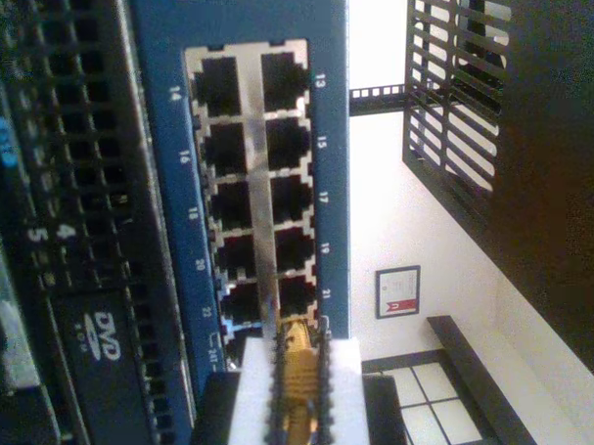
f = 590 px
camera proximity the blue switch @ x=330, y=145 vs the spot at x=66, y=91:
spot at x=66, y=91
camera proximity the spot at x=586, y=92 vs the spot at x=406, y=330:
spot at x=586, y=92
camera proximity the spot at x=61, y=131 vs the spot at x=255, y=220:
spot at x=61, y=131
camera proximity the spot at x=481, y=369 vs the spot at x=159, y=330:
spot at x=159, y=330
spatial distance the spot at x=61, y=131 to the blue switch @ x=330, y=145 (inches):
2.2
